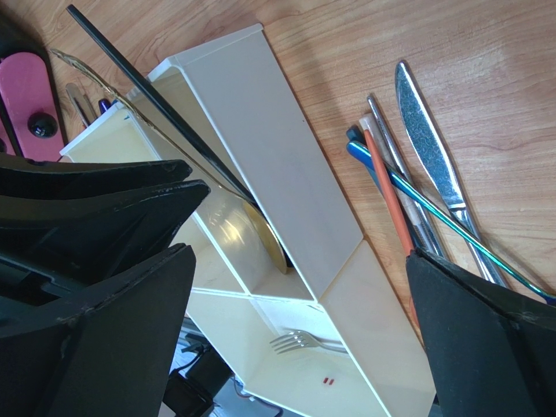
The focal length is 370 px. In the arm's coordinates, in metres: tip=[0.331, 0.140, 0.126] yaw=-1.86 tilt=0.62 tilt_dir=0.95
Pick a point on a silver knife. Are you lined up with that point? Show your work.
Silver knife: pixel (427, 141)
Where the gripper would land if it went straight down: (405, 135)
Error right in the picture ≈ 0.013 m
Error up in the picture ≈ 0.001 m
Picture right, in the arm's axes = (cos(yaw), sin(yaw)) = (cos(-1.86), sin(-1.86)) = (-0.285, -0.958)
Picture up, in the arm's axes = (-sin(yaw), cos(yaw)) = (0.958, -0.285)
Move = error right × picture right + error up × picture up = 0.013 × (-0.285, -0.958) + 0.001 × (0.958, -0.285) = (-0.003, -0.013) m
New position = tip + move = (0.331, 0.140) + (-0.003, -0.013) = (0.328, 0.127) m
Length of the move = √((-0.003)² + (-0.013)²) = 0.013 m
Lined up (within 0.02 m)? 0.013 < 0.02, so yes
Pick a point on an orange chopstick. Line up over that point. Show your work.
Orange chopstick: pixel (388, 191)
Where the gripper would land if it went straight down: (405, 135)
Error right in the picture ≈ 0.000 m
Error up in the picture ≈ -0.034 m
Picture right, in the arm's axes = (cos(yaw), sin(yaw)) = (cos(-1.86), sin(-1.86)) = (-0.285, -0.958)
Picture up, in the arm's axes = (-sin(yaw), cos(yaw)) = (0.958, -0.285)
Move = error right × picture right + error up × picture up = 0.000 × (-0.285, -0.958) + (-0.034) × (0.958, -0.285) = (-0.033, 0.010) m
New position = tip + move = (0.331, 0.140) + (-0.033, 0.010) = (0.298, 0.150) m
Length of the move = √((-0.033)² + 0.010²) = 0.034 m
Lined up to begin with (within 0.02 m)? 0.034 ≥ 0.02, so no
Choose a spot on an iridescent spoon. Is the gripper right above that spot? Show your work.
Iridescent spoon: pixel (357, 151)
Where the gripper would land if it went straight down: (405, 135)
Error right in the picture ≈ -0.024 m
Error up in the picture ≈ -0.013 m
Picture right, in the arm's axes = (cos(yaw), sin(yaw)) = (cos(-1.86), sin(-1.86)) = (-0.285, -0.958)
Picture up, in the arm's axes = (-sin(yaw), cos(yaw)) = (0.958, -0.285)
Move = error right × picture right + error up × picture up = -0.024 × (-0.285, -0.958) + (-0.013) × (0.958, -0.285) = (-0.006, 0.027) m
New position = tip + move = (0.331, 0.140) + (-0.006, 0.027) = (0.325, 0.167) m
Length of the move = √((-0.006)² + 0.027²) = 0.028 m
Lined up (within 0.02 m)? 0.028 ≥ 0.02, so no
